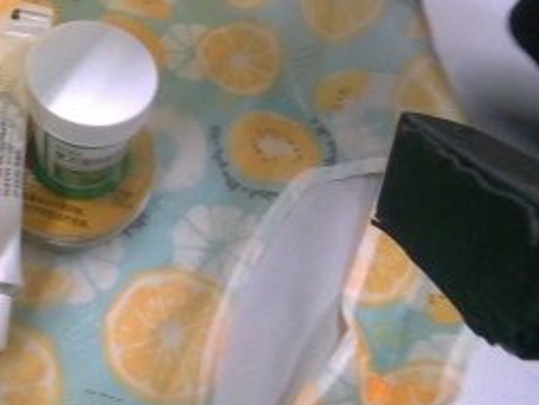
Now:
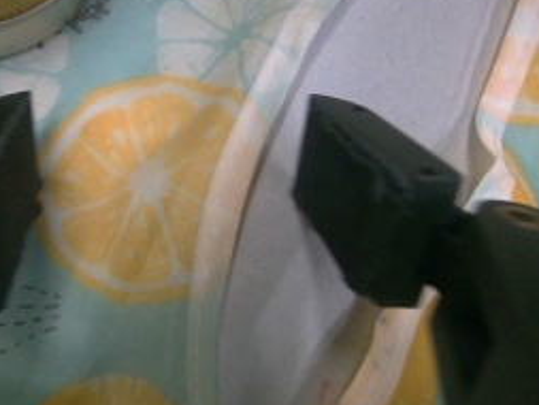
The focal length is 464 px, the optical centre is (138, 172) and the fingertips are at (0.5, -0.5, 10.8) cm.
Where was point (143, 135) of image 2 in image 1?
[166, 304]
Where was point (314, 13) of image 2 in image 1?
[259, 244]
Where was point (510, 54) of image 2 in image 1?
[359, 264]
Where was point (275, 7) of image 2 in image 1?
[239, 236]
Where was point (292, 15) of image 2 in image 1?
[248, 243]
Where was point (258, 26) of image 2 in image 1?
[230, 245]
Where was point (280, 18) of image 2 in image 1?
[242, 244]
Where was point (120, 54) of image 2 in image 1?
[152, 252]
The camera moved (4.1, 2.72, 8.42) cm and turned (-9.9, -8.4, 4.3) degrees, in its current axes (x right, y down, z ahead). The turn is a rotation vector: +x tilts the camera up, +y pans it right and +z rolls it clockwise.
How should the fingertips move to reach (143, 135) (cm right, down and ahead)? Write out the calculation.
Same point in image 1: (166, 304)
Lens distortion: small
With the camera's turn undone = (166, 304) rotated by (9.9, 8.4, -4.3) degrees = (240, 217)
Disparity in x = 240 - 143 = 97 px
Pixels from centre = 240 - 138 = 102 px
Depth = (focal length × move right - pixels from centre × move ahead) / disparity = (464 × 4.1 - 102 × 8.42) / 97 = (1902.4 - 858.84) / 97 = 1043.56 / 97 = 10.8 cm
Right of the camera = (x - centre x) × depth / focal length = (143 - 138) × 10.8 / 464 = 0.1 cm
Down from the camera = (y - centre y) × depth / focal length = (135 - 172) × 10.8 / 464 = -0.9 cm
From the fingertips = (right, down, depth) - fingertips = (0.1, -0.9, 10.8) - (0.5, -0.5, 10.8) = (-0.4, -0.4, 0.0) cm
Would the fingertips close on that exact spot? yes
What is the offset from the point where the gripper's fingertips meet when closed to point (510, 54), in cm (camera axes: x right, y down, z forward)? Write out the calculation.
Same point in image 1: (359, 264)
Lens distortion: small
With the camera's turn undone = (359, 264) rotated by (9.9, 8.4, -4.3) degrees = (449, 166)
Disparity in y = 166 - 54 = 112 px
Pixels from centre = 166 - 172 = -6 px
Depth = (focal length × move down - pixels from centre × move ahead) / disparity = (464 × 2.72 - (-6) × 8.42) / 112 = (1262.08 - (-50.52)) / 112 = 1312.6 / 112 = 11.7 cm
Right of the camera = (x - centre x) × depth / focal length = (510 - 138) × 11.7 / 464 = 9.4 cm
Down from the camera = (y - centre y) × depth / focal length = (54 - 172) × 11.7 / 464 = -3.0 cm
From the fingertips = (right, down, depth) - fingertips = (9.4, -3.0, 11.7) - (0.5, -0.5, 10.8) = (8.9, -2.5, 0.9) cm
Would the fingertips close on that exact spot? no
